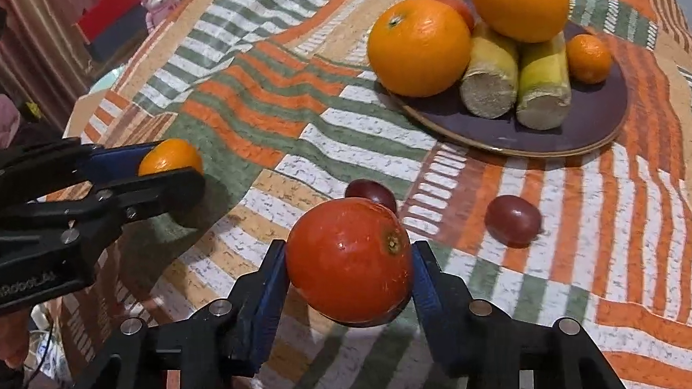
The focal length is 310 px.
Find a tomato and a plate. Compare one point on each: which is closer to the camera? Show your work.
Tomato: pixel (349, 261), depth ≈ 9.3 cm
Plate: pixel (602, 113), depth ≈ 14.7 cm
Compare the depths: 9.3 < 14.7
Answer: tomato
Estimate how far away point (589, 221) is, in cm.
12.0
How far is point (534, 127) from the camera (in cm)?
16.0
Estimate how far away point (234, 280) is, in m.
0.138
